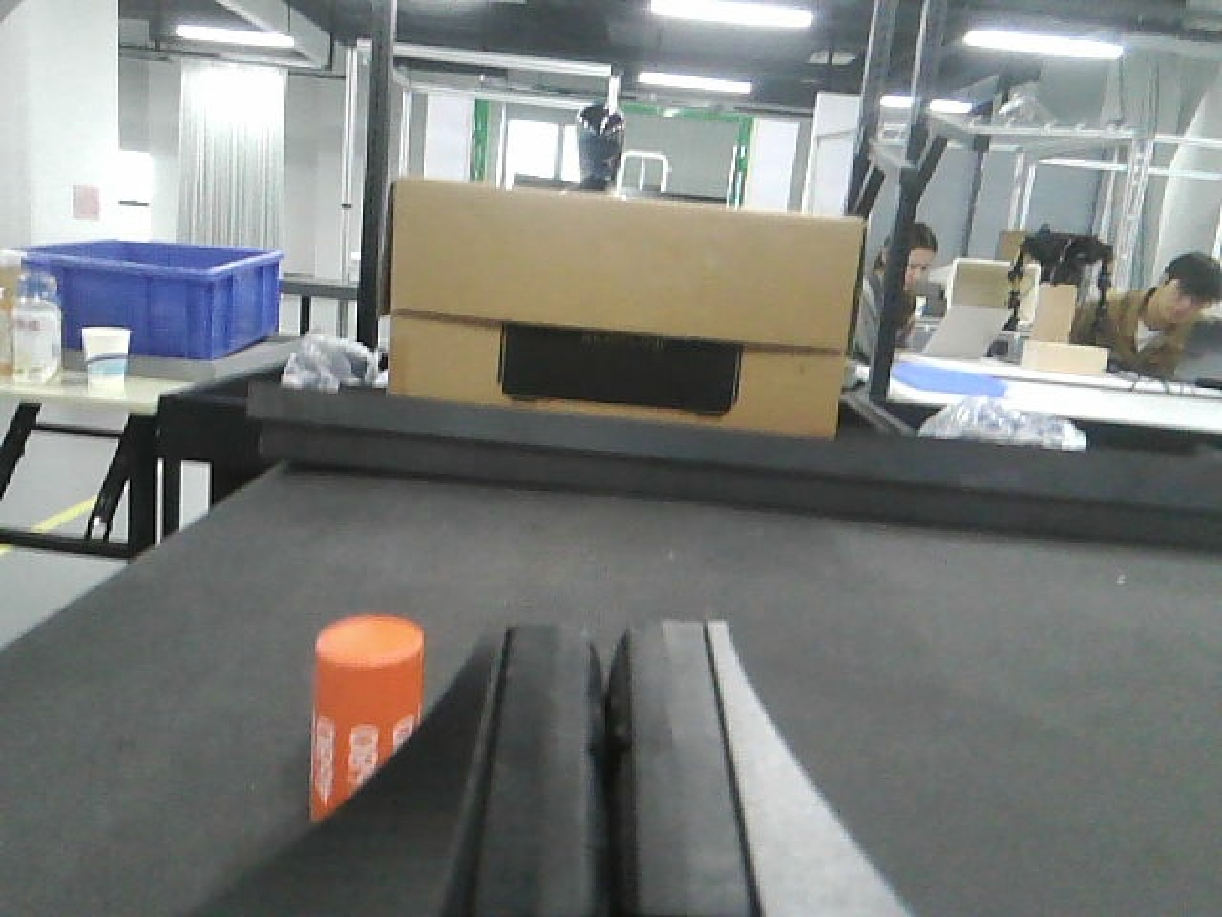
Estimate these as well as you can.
### real length of the cardboard box at (x=493, y=268)? A rough figure will do.
Roughly 46 cm

### width of the cardboard box at (x=493, y=268)? A rough figure will do.
Roughly 21 cm

### Along the viewing direction, how far away is the cardboard box at (x=493, y=268)? A rough figure will do.
Roughly 92 cm

### Could you estimate how far the orange cylinder is from the camera? A rough figure will do.
Roughly 40 cm

